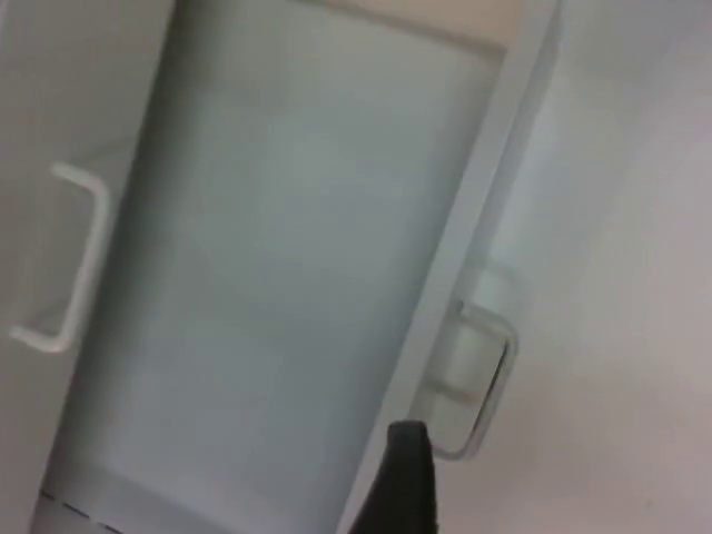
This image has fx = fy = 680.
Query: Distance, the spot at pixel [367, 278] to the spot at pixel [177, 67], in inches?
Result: 6.6 in
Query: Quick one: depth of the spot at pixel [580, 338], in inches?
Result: 12.3 in
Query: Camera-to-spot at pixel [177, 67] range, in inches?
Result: 15.5 in
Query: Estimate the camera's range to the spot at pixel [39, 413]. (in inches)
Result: 11.6 in
